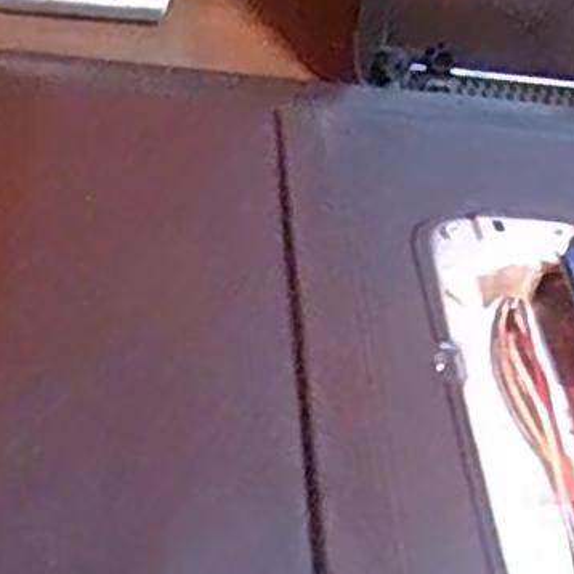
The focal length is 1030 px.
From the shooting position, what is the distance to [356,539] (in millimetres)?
287

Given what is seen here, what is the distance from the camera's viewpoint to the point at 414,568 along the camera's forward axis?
0.284 m

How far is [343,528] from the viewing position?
11.33 inches

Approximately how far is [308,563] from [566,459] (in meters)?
0.093

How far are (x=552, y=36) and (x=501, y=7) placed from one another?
0.034 meters

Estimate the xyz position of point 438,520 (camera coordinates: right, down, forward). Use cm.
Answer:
(4.3, 6.6, 29.8)

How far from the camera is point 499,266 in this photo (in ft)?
1.262

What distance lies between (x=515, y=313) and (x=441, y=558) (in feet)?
0.336

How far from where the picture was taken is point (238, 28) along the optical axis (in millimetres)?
557

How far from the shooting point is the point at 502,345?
35.0cm

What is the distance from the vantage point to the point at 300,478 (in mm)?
298

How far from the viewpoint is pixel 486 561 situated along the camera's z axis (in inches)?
11.39

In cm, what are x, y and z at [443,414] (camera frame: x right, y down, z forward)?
(4.9, 4.0, 32.8)

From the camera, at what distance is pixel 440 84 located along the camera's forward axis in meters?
0.544

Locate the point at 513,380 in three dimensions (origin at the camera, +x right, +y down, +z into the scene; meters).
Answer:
(0.074, 0.030, 0.341)

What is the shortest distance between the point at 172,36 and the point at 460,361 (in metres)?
0.286
